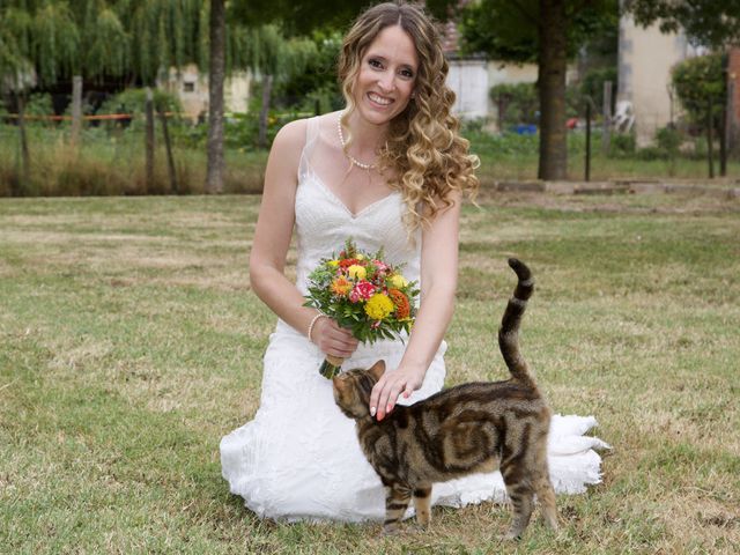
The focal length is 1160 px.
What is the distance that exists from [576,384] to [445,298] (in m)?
2.28

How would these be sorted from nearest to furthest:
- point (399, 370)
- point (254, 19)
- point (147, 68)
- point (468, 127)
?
point (399, 370)
point (254, 19)
point (147, 68)
point (468, 127)

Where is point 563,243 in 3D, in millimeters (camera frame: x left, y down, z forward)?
(-2072, -365, 12375)

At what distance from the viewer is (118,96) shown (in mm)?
28719

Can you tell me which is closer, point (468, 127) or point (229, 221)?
point (229, 221)

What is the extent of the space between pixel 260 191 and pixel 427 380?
53.4 feet

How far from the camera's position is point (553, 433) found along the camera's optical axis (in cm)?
479

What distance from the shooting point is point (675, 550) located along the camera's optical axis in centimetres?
371

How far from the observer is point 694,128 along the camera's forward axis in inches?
1016

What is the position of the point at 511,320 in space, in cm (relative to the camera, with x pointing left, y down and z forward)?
(-46, 14, 373)

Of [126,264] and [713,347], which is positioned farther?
[126,264]

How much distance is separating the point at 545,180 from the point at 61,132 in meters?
8.51

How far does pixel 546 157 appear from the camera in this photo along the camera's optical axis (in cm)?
2064

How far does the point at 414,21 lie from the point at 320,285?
99cm

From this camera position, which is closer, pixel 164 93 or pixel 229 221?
pixel 229 221

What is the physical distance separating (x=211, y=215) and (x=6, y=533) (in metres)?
12.3

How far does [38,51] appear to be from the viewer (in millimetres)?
27094

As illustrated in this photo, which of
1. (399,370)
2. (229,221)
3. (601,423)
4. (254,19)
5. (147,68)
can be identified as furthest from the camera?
(147,68)

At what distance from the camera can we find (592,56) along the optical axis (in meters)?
53.0

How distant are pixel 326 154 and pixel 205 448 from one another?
54.6 inches

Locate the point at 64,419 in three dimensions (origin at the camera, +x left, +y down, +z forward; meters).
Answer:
(1.41, 0.65, 5.32)

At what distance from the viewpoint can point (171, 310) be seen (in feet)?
27.1

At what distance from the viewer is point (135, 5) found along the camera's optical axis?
88.9 ft
